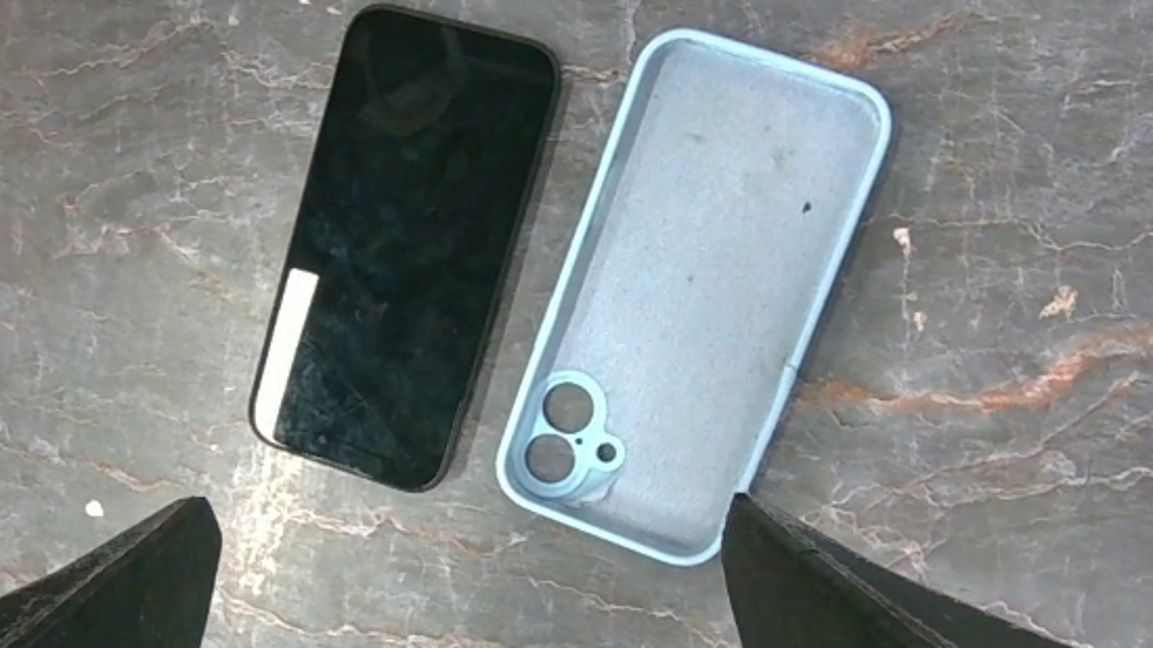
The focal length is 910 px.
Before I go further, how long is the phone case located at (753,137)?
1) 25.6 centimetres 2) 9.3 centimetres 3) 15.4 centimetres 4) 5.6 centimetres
3

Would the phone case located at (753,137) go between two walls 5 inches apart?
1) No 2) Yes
2

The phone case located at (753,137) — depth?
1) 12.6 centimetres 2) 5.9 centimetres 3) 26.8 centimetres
3

